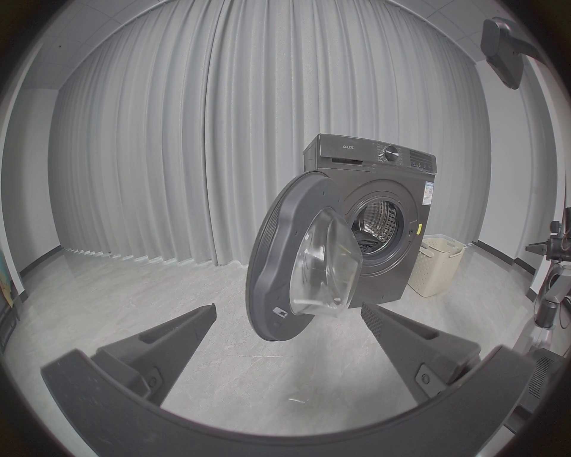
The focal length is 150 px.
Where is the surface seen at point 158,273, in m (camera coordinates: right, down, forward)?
(-1.036, 0.373, 1.030)

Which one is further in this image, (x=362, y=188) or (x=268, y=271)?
(x=362, y=188)

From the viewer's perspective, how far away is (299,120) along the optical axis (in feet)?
2.963

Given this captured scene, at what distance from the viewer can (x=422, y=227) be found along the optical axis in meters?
0.605

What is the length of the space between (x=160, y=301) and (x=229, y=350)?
59.6 cm

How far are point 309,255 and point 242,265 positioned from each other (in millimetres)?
1036

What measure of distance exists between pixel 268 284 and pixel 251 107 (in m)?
1.124

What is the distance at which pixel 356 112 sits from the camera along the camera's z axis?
887mm

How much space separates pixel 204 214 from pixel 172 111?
0.833 m

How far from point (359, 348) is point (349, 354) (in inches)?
2.33

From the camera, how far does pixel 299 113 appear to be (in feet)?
2.904

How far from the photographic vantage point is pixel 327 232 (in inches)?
12.31

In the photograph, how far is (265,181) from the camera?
40.01 inches

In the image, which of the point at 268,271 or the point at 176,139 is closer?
the point at 268,271

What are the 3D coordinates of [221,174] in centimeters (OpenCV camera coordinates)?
(-45.2, -38.0, 102.0)

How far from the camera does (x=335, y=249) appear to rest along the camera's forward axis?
313mm

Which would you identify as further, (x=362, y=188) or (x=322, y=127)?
(x=322, y=127)

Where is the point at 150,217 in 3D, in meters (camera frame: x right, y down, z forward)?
(-1.128, -0.088, 1.053)

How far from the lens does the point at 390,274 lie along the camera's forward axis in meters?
0.691

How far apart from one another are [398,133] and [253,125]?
1105 millimetres

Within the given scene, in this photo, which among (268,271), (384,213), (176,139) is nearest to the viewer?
(268,271)

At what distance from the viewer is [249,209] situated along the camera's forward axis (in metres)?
1.124

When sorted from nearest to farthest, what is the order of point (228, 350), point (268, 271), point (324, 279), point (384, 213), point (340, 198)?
1. point (268, 271)
2. point (324, 279)
3. point (340, 198)
4. point (228, 350)
5. point (384, 213)
